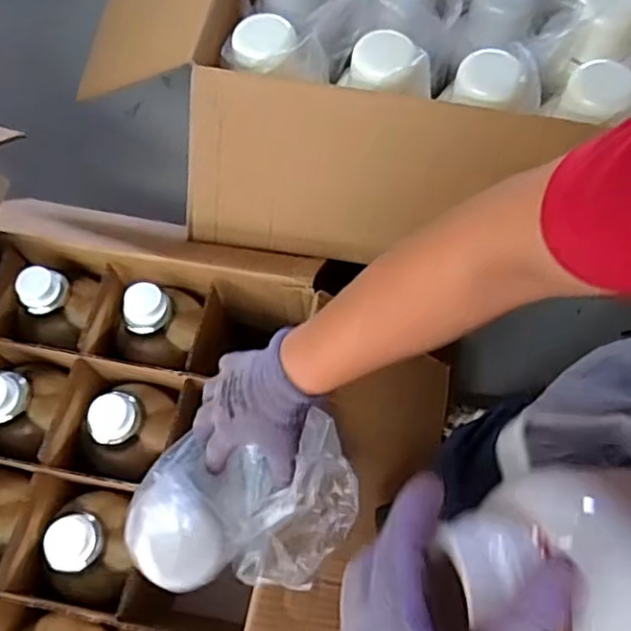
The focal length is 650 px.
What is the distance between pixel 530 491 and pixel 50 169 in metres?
0.917

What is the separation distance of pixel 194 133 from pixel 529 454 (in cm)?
52.4

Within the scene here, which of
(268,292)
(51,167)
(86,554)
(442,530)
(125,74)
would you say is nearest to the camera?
(442,530)

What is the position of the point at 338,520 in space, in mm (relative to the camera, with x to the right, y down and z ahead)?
(22, 193, 610)

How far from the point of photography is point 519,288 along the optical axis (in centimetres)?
41.2

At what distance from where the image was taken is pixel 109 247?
2.381 ft

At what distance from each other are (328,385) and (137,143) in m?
0.691

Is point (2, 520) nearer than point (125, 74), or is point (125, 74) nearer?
point (2, 520)

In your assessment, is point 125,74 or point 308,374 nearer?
point 308,374

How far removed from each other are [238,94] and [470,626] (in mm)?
584

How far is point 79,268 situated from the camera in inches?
30.27

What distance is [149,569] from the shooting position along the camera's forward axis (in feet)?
1.776

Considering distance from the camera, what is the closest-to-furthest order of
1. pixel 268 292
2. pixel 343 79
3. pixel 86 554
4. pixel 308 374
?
pixel 308 374
pixel 86 554
pixel 268 292
pixel 343 79

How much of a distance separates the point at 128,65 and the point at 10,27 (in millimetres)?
275

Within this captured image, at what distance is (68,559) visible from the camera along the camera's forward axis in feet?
1.949

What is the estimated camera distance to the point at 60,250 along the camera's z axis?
74.8 cm

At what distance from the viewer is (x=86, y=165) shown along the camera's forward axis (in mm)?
1018

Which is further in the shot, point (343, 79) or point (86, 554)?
point (343, 79)

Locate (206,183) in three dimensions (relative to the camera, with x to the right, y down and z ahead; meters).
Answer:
(-0.124, -0.150, 0.739)

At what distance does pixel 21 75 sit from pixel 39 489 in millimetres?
870

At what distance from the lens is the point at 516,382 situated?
34.43 inches

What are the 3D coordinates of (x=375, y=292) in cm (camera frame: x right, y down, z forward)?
(4.2, -1.6, 45.5)

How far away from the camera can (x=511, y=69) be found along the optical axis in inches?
28.88
